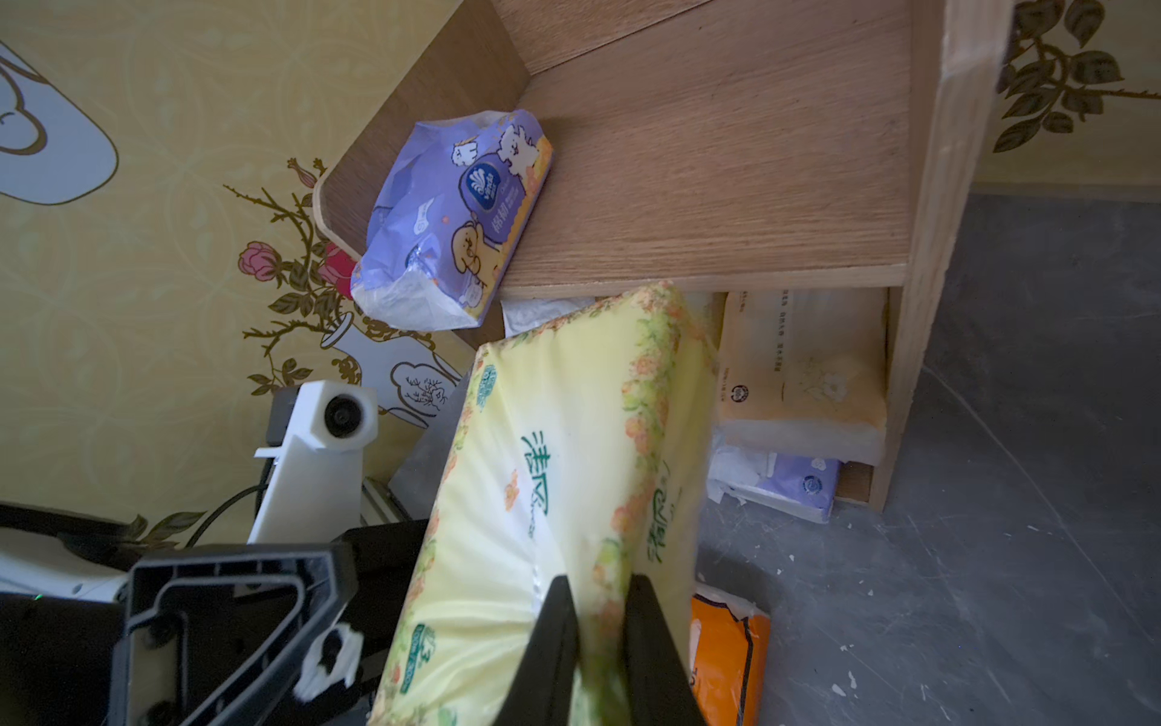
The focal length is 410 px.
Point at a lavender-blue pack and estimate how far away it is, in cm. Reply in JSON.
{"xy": [465, 179], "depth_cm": 23.2}
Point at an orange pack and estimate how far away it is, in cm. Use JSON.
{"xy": [727, 624], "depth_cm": 33.3}
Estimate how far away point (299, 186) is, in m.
0.552
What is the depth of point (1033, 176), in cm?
45.0
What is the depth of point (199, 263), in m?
0.503
